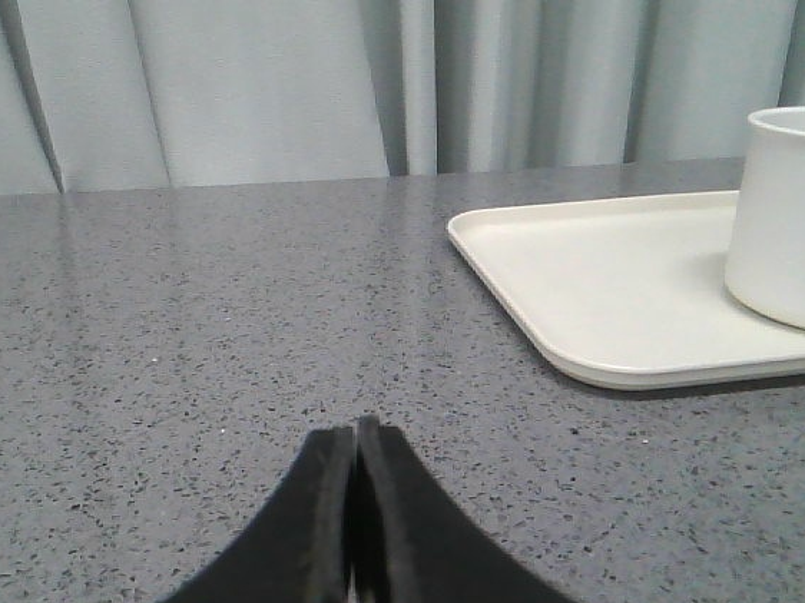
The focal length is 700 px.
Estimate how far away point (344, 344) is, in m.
0.327
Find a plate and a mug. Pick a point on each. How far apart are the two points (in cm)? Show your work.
Plate: at (596, 280), depth ≈ 38.4 cm
Mug: at (774, 215), depth ≈ 31.1 cm
Gap in the image plane ≈ 5.8 cm
Depth gap = 38.4 - 31.1 = 7.3 cm
Distance = √(gap in the image plane² + depth gap²) = √(5.8² + 7.3²) = 9.3 cm
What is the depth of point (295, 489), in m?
0.093
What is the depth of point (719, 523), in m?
0.214
